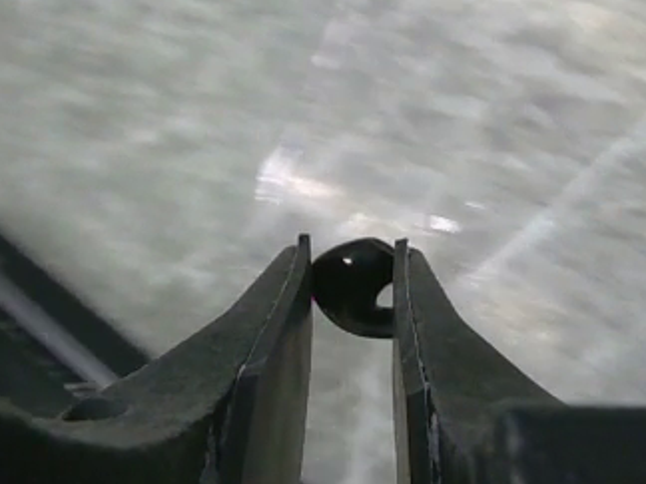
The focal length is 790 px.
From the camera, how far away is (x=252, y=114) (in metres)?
0.367

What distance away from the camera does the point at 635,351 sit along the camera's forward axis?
28.0cm

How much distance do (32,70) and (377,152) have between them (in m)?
0.226

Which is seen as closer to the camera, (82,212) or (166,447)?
(166,447)

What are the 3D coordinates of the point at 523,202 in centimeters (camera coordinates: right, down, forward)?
(7.8, -1.6, 30.0)

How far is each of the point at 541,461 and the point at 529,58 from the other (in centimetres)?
28.4

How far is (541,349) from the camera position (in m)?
0.299

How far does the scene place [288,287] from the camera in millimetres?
120

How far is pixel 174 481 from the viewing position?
0.050 meters

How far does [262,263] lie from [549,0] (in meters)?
0.172

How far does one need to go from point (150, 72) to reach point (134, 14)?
3.3 cm

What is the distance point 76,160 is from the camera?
16.91 inches

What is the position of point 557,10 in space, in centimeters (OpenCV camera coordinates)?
(9.0, -8.9, 28.9)

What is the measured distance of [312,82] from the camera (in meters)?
0.349

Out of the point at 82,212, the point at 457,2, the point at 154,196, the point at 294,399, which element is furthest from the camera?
the point at 82,212

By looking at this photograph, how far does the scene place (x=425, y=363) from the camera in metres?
0.090

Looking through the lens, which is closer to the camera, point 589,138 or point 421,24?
point 589,138

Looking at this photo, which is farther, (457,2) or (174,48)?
(174,48)

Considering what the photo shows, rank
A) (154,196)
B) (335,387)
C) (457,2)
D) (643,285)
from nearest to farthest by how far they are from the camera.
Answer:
(643,285)
(457,2)
(335,387)
(154,196)

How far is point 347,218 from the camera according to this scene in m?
0.342

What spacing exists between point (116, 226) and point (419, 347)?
0.342 meters

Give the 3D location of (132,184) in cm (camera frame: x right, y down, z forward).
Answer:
(-9.7, -3.0, 40.8)

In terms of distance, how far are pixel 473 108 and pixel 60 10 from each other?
0.823 ft
